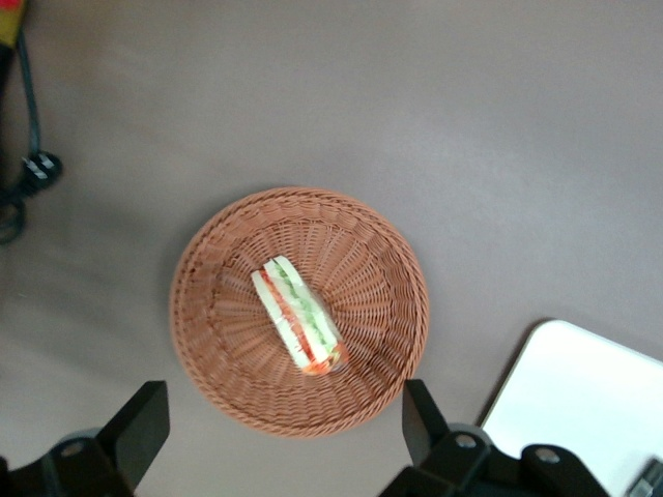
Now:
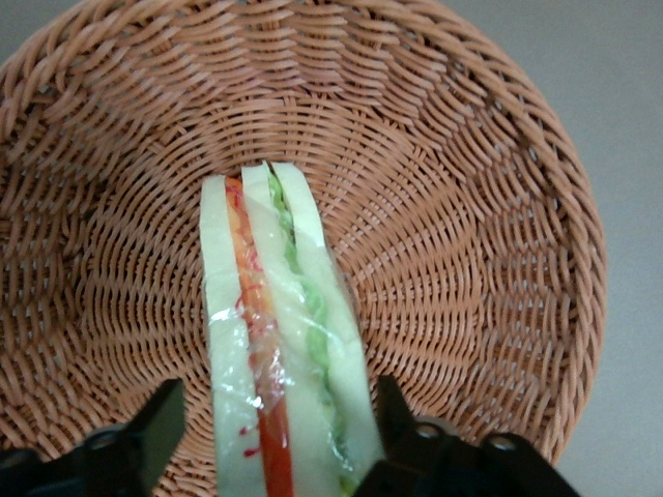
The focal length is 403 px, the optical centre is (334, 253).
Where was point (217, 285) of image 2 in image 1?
[273, 312]
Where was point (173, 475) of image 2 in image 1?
[287, 395]
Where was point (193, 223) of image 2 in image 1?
[253, 291]
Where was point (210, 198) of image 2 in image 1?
[258, 282]
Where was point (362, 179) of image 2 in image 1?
[311, 247]
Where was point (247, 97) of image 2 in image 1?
[254, 235]
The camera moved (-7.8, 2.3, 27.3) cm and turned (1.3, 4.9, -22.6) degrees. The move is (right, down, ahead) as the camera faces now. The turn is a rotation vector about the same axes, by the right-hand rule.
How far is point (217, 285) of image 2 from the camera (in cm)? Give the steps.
Match in image 1: (273, 312)
Lens distortion: small
Without the rotation = (273, 312) rotated by (-1.3, -4.9, 22.6) degrees = (218, 287)
Parallax in y = 287 − 285 = 2 px, too small to triangulate
Depth by eye ≈ 14.4 cm
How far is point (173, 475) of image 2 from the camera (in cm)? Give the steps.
Match in image 1: (287, 395)
Lens distortion: small
Without the rotation = (287, 395) rotated by (-1.3, -4.9, 22.6) degrees = (197, 371)
Parallax in y = 371 − 475 = -104 px
Pixels from centre = 371 − 253 = 118 px
Depth = (focal length × move down − pixels from centre × move ahead) / parallax = (403 × 2.3 − 118 × 27.3) / (-104) = (926.9 − 3221.4) / (-104) = -2294.5 / (-104) = 22.1 cm
